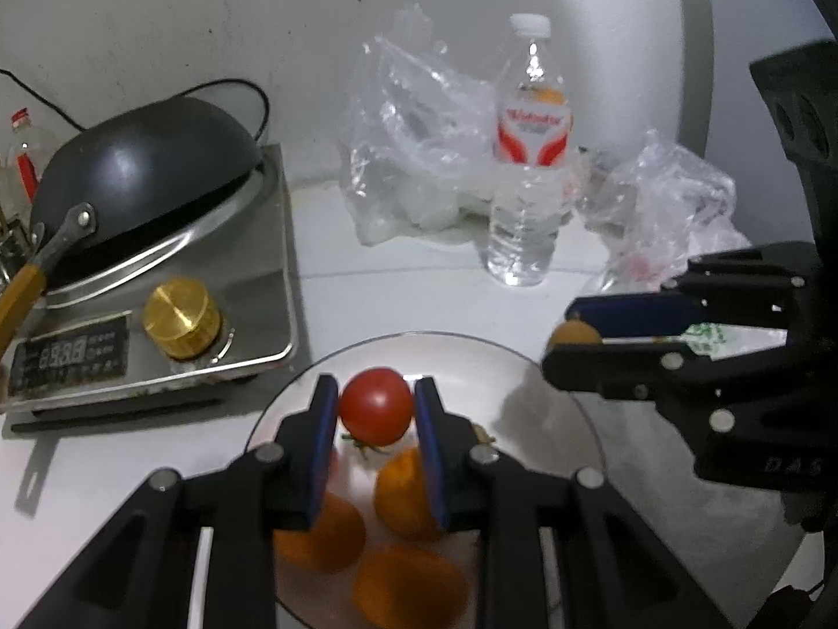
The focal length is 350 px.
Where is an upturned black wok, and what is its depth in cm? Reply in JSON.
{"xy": [145, 169], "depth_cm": 24.2}
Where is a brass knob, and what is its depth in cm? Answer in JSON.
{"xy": [182, 319], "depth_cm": 15.2}
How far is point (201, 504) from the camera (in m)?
0.06
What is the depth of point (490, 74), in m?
0.49
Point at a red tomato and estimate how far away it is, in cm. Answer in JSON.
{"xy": [376, 404], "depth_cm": 11.5}
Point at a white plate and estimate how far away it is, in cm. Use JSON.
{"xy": [512, 399], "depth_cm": 18.6}
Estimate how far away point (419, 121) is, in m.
0.29
